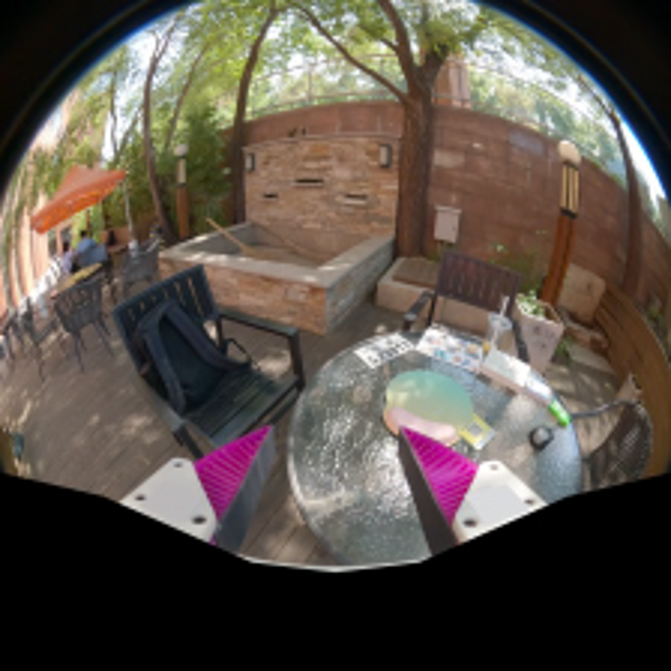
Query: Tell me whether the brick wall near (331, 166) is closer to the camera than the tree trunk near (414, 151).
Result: nope
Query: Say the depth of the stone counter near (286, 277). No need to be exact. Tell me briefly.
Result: I'd estimate 2.0 meters.
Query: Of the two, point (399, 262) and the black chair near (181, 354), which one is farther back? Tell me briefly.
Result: Point (399, 262) is further away.
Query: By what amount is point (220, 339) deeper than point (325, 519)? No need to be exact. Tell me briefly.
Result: It's 0.8 meters deeper.
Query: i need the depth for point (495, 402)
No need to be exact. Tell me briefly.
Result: Approximately 0.6 meters.
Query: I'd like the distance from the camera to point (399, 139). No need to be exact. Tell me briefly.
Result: Depth: 2.5 meters.
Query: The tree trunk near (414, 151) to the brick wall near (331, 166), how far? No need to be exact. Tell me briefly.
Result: Just about 1.2 meters.
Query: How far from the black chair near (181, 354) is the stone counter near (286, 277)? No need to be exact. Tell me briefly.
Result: Looks like 1.2 meters.
